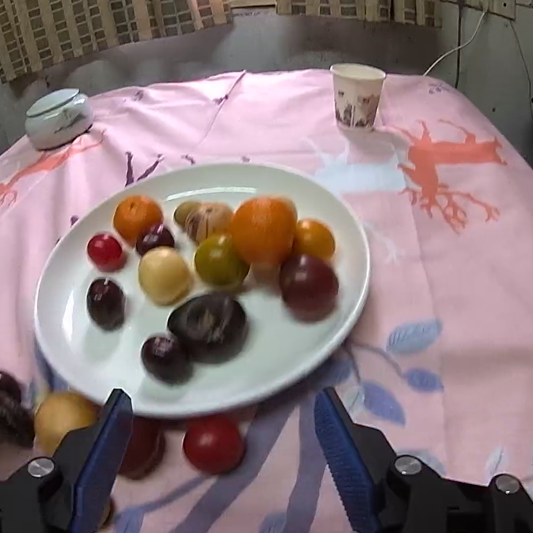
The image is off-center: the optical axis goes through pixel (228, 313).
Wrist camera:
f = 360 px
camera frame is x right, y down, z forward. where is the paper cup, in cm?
(16.2, -25.5, 37.1)
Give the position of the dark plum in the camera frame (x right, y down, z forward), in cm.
(-8.3, -0.1, 24.5)
